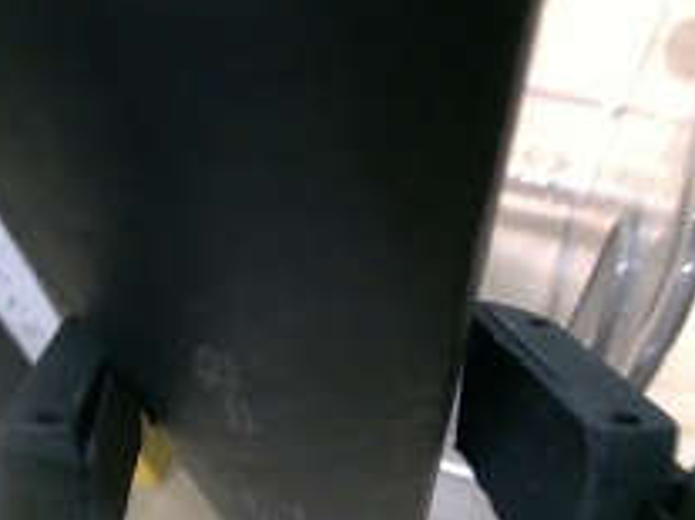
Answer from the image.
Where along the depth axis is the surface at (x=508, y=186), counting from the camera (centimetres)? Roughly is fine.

29 centimetres.

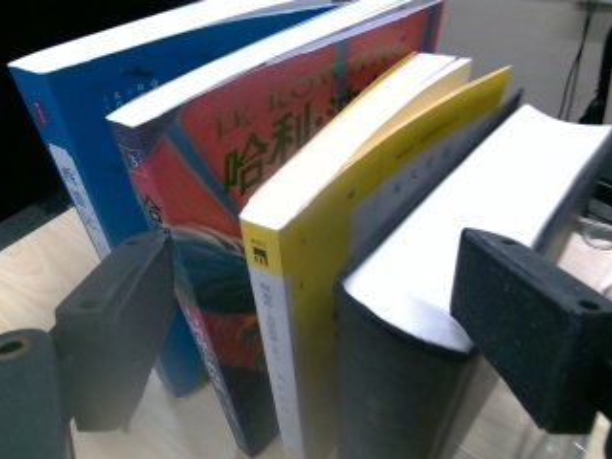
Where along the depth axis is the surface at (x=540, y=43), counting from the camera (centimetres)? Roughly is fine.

127 centimetres.

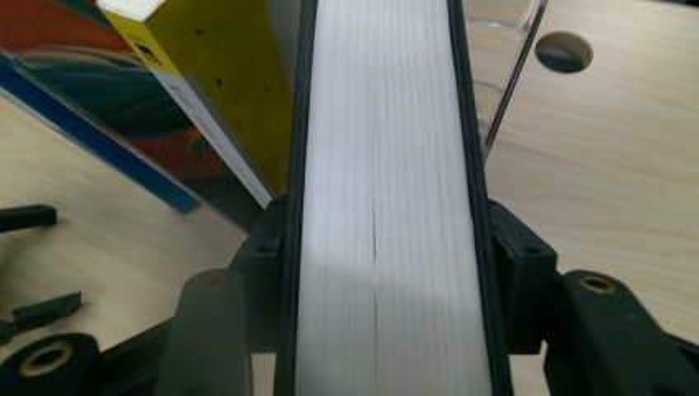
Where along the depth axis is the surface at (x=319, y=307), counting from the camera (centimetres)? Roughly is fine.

7 centimetres.

